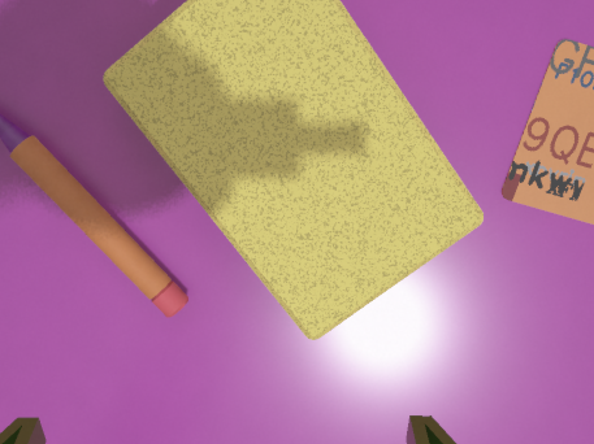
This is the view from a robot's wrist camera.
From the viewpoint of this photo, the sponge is 203 mm away.
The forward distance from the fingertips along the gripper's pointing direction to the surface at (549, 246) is 126 mm.
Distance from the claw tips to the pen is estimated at 136 mm.
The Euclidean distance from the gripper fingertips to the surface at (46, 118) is 157 mm.
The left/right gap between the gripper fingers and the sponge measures 14 mm to the right.
